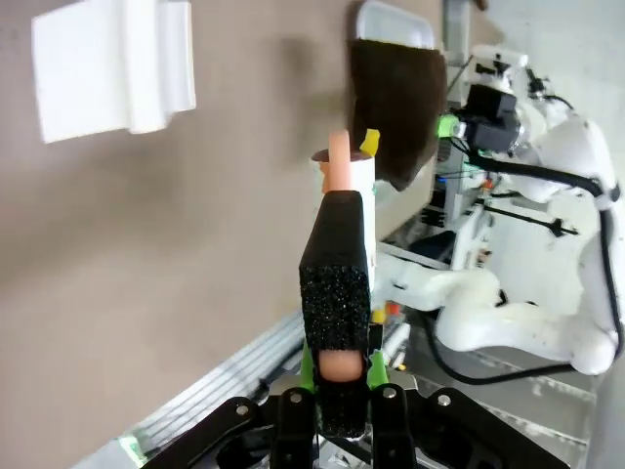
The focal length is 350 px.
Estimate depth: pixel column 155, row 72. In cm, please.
19.7 centimeters
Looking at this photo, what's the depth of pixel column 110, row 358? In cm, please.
31.8 centimeters
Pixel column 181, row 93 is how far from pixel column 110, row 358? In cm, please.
27.3 centimeters
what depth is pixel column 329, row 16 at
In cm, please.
43.3 centimeters
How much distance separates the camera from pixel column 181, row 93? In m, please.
0.241 meters
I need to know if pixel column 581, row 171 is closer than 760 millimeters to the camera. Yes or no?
Yes
